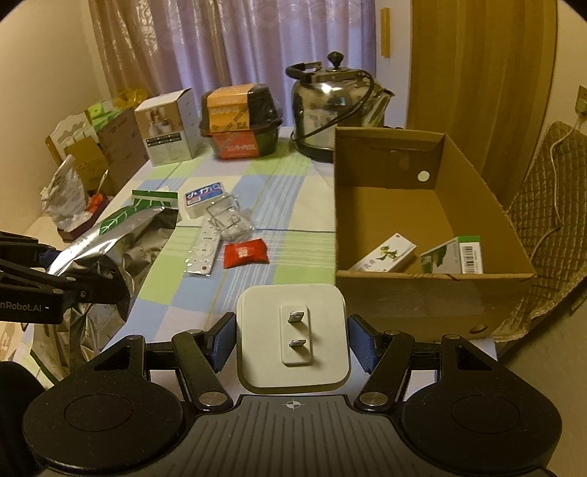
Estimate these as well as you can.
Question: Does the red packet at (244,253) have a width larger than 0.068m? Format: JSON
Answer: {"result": false}

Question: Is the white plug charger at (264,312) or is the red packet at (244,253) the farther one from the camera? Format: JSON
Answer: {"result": "red packet"}

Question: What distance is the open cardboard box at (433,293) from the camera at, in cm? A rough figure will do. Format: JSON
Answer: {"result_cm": 22}

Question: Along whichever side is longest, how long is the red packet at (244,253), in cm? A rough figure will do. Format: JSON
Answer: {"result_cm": 7}

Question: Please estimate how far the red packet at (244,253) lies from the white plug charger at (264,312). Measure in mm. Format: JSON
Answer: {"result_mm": 296}

